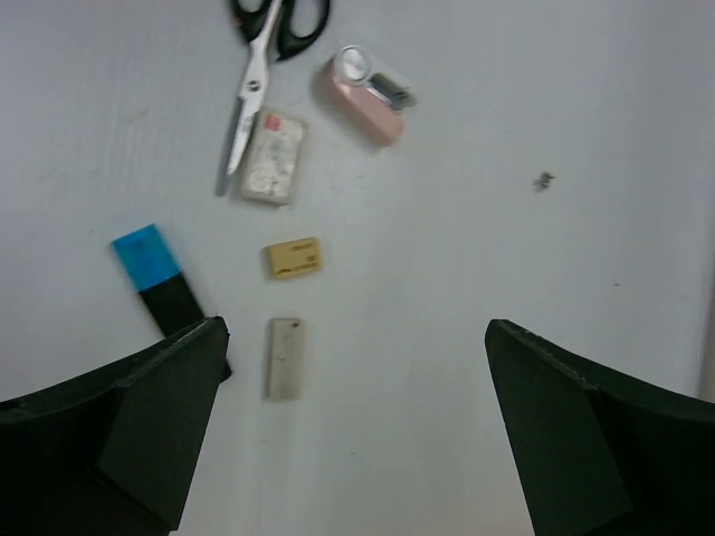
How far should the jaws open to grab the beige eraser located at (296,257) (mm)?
22 millimetres.
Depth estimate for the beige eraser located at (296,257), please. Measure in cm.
28.4 centimetres.
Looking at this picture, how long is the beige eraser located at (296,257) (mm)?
33 millimetres.
